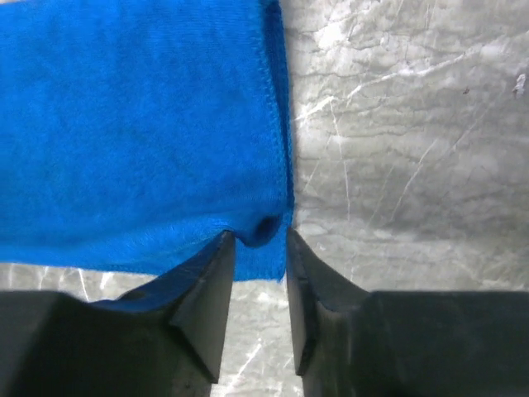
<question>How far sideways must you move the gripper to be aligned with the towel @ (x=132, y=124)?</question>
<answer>About 0.073 meters left.</answer>
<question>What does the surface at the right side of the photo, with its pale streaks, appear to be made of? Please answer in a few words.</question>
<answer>Stone or a stone-look material.</answer>
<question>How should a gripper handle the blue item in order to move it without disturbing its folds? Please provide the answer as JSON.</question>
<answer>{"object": "blue item", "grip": "pinch all the folded layers together", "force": "gentle", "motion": "lift slowly and keep it level", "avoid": "pulling on a single layer"}</answer>
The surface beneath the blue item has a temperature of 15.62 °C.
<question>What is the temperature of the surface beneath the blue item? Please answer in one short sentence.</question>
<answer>The temperature of the surface is 15.62 °C.</answer>
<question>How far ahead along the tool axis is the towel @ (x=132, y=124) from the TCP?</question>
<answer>Roughly 0.067 meters ahead of the tips.</answer>
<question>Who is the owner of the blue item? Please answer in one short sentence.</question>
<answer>The photo does not show who owns the blue item, so this cannot be determined.</answer>
